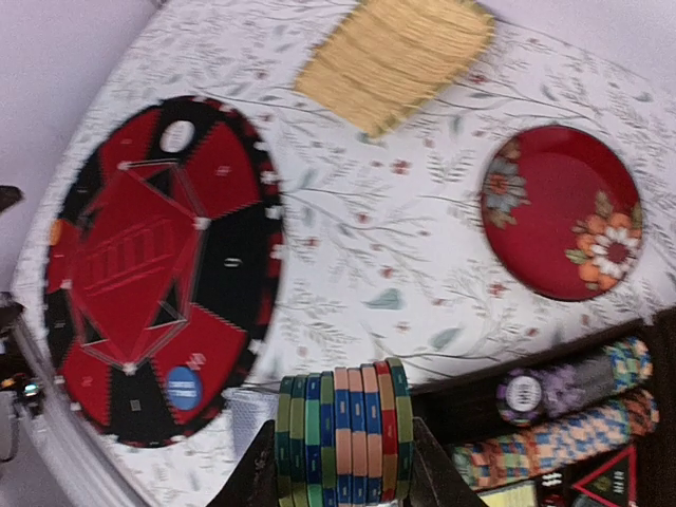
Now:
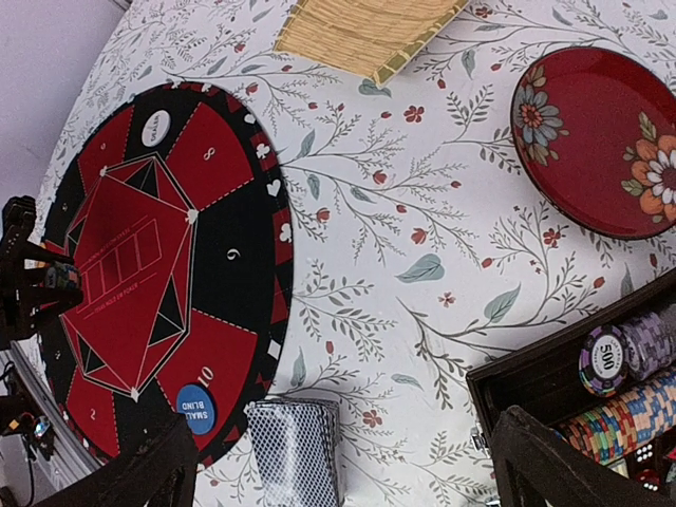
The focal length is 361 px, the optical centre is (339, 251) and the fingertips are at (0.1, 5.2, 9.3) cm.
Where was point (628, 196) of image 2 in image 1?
[569, 264]
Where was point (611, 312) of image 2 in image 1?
[532, 358]
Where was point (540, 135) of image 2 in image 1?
[503, 202]
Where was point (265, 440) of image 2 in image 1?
[240, 420]
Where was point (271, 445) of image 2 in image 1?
[244, 424]
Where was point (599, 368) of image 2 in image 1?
[512, 401]
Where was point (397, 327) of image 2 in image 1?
[359, 343]
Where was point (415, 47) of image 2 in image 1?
[408, 110]
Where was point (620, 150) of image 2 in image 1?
[571, 222]
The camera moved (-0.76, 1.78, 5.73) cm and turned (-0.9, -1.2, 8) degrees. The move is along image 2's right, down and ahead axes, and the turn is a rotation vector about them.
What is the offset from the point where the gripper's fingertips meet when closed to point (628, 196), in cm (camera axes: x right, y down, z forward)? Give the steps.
Same point in image 1: (569, 264)
Lens distortion: too large to triangulate
Depth ≈ 19.6 cm
Right of the camera ≈ 20.5 cm
Down from the camera ≈ -3.8 cm
From the fingertips = (right, down, depth) - fingertips = (20.5, -3.8, 19.6) - (0.1, 5.2, 9.3) = (20.4, -9.0, 10.3) cm
If I closed now, would that point be between the fingertips? no
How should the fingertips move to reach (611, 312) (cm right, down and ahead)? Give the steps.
Same point in image 1: (532, 358)
Lens distortion: too large to triangulate
Depth ≈ 17.2 cm
Right of the camera ≈ 16.3 cm
Down from the camera ≈ 3.7 cm
From the fingertips = (right, down, depth) - fingertips = (16.3, 3.7, 17.2) - (0.1, 5.2, 9.3) = (16.2, -1.5, 7.9) cm
If I closed now, would that point be between the fingertips? no
